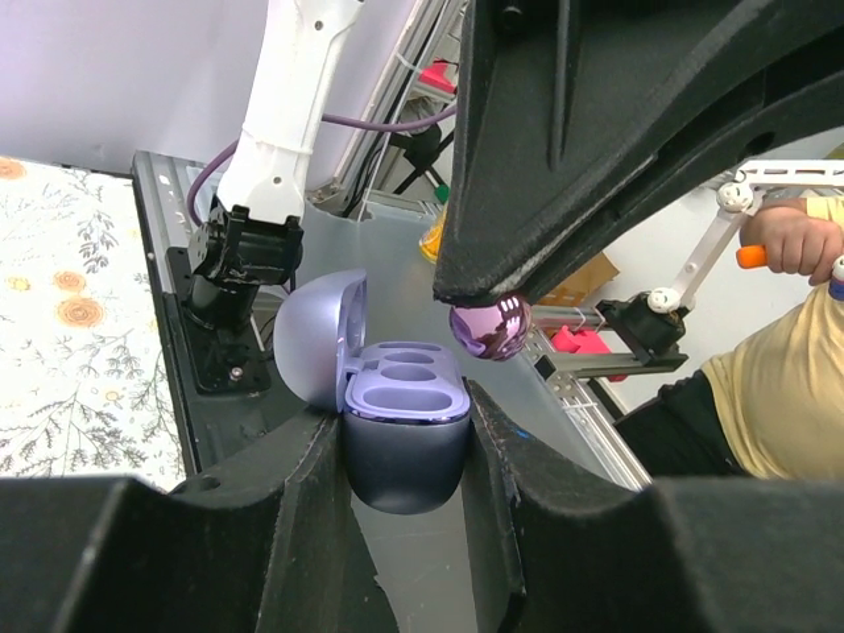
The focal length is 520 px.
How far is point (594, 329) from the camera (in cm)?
95.6
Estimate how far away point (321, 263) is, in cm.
70.3
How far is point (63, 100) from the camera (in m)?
0.584
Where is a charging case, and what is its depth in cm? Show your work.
Location: (400, 396)
Edge pixels: (312, 281), (450, 496)
Size in pixels = √((450 − 312)² + (496 − 281)²) = 255 px
True size ≈ 5.3 cm
Distance = focal length × true size / size in pixels = 520 × 5.3 / 255 = 10.8 cm
